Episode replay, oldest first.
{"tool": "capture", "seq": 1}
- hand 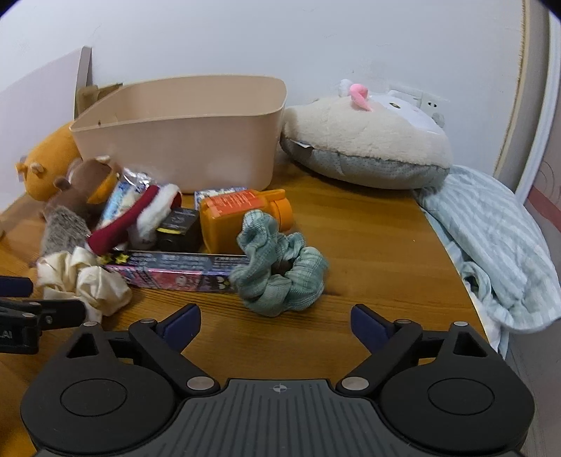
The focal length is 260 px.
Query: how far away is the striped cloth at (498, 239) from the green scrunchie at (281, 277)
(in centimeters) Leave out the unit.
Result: 34.9
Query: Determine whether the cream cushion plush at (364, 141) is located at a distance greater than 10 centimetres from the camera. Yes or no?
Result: Yes.
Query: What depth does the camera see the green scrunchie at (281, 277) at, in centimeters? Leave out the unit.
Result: 18.4
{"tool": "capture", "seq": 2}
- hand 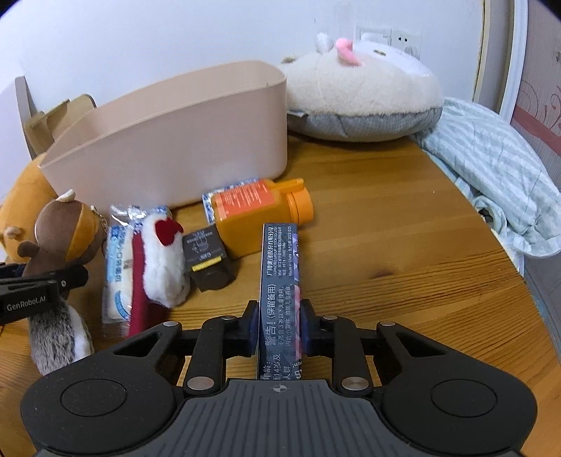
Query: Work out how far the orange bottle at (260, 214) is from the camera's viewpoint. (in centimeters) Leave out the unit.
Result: 19.6
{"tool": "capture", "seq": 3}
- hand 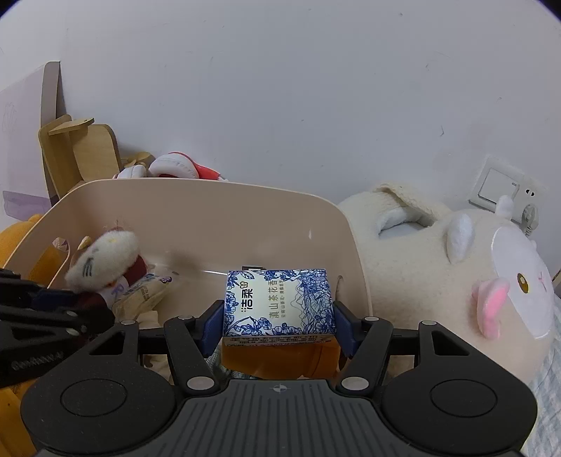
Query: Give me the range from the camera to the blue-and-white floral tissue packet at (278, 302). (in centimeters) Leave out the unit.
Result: 13.2
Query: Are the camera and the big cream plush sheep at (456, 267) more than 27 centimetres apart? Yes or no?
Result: No.
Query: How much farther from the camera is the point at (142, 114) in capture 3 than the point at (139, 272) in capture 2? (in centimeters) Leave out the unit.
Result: 18.0
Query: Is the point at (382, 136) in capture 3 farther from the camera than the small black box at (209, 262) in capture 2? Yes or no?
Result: Yes.
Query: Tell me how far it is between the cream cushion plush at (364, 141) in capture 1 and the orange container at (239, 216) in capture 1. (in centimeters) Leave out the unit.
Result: 19.2
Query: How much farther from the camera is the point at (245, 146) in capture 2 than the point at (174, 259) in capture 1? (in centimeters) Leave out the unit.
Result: 4.0
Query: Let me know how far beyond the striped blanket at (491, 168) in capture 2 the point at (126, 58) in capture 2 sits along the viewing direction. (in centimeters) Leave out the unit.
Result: 7.5
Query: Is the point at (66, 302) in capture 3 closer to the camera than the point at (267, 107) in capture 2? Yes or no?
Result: Yes.
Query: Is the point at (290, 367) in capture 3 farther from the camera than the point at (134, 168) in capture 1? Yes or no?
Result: No.
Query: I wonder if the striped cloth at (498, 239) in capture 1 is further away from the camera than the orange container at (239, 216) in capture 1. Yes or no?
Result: Yes.
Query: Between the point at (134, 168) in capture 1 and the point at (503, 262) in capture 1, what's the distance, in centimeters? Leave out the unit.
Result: 51.3
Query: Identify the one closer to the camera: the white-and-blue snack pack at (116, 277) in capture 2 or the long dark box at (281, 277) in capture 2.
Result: long dark box
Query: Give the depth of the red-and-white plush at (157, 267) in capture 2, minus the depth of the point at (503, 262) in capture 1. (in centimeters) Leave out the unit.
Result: -10.2
